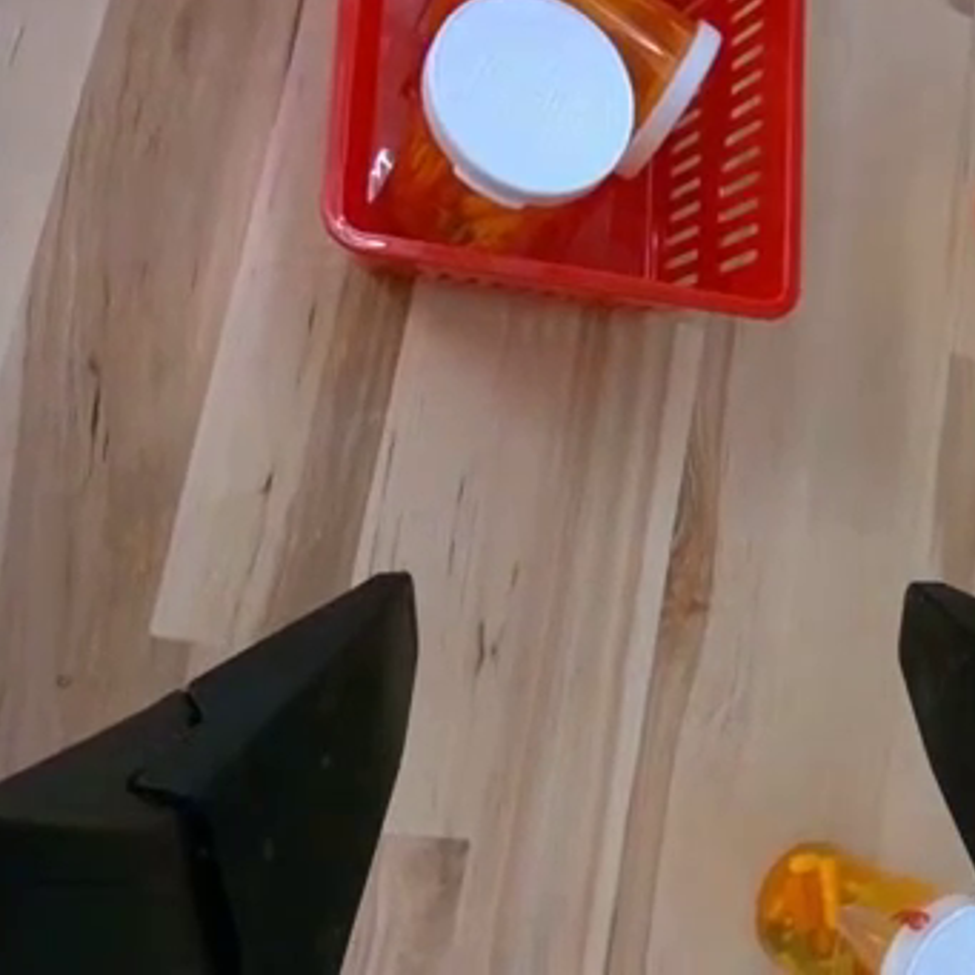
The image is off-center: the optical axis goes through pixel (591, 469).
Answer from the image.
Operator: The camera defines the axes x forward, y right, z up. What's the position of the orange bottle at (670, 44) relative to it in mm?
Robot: (233, 20, 107)
